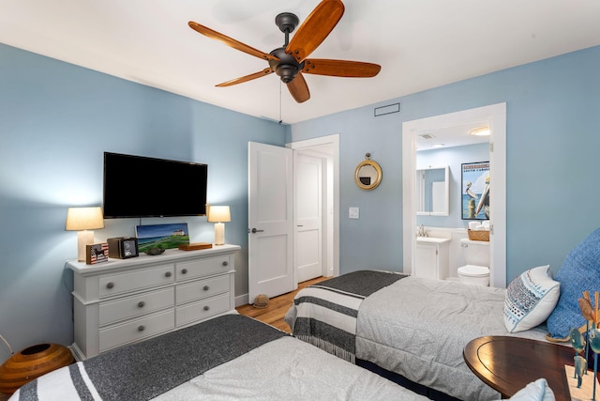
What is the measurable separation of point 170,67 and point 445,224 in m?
4.39

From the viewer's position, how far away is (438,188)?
478 cm

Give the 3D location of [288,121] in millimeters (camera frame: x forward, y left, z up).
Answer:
(4230, 172, 1153)

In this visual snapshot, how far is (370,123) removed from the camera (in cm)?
347

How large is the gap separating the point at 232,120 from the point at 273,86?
98cm

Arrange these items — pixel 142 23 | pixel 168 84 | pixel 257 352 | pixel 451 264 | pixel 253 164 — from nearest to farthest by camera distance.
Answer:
pixel 257 352, pixel 142 23, pixel 168 84, pixel 253 164, pixel 451 264

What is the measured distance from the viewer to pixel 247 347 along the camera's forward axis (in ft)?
4.26

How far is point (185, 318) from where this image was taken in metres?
2.77

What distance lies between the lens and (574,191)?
7.44ft

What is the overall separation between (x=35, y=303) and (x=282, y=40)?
2808 millimetres

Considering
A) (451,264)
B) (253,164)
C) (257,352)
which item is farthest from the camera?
(451,264)

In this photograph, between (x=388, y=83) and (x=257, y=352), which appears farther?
(x=388, y=83)

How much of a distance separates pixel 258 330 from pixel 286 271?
8.80 feet

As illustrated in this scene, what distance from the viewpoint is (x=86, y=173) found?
2.54 meters

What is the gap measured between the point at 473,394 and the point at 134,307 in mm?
2461

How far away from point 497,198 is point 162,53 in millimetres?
3108

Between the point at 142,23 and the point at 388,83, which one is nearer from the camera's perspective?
the point at 142,23

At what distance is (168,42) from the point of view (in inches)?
84.2

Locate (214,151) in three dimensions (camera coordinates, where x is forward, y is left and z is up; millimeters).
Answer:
(3506, 1041, 592)

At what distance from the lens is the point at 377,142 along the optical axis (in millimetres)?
3416

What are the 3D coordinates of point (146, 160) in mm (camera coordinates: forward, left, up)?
(2779, 1475, 388)

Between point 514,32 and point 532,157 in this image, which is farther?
point 532,157

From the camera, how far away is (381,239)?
3.36 m
